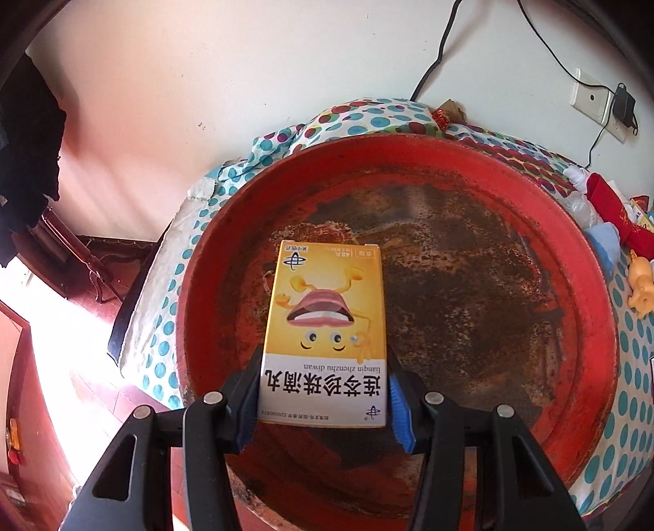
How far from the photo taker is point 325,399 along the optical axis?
87 mm

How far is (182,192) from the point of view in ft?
2.118

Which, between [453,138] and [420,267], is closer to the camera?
[420,267]

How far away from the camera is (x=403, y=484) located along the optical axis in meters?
0.099

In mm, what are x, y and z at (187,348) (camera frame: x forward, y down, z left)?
(116, 35, 72)

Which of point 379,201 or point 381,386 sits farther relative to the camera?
point 379,201

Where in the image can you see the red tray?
[589,286]

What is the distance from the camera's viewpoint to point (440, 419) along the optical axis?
63mm

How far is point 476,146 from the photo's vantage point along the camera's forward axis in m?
0.260

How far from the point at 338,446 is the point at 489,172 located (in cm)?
26.7

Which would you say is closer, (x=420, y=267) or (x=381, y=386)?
(x=381, y=386)

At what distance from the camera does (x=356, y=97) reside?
13.25 inches

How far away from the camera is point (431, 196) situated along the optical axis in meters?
0.210

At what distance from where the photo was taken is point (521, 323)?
0.137 m

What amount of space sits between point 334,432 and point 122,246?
5.005 ft

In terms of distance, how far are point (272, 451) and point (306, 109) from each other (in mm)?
483

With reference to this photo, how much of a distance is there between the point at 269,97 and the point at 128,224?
3.215 ft

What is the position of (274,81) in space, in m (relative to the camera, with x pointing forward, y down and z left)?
(0.333, -0.356, 0.085)
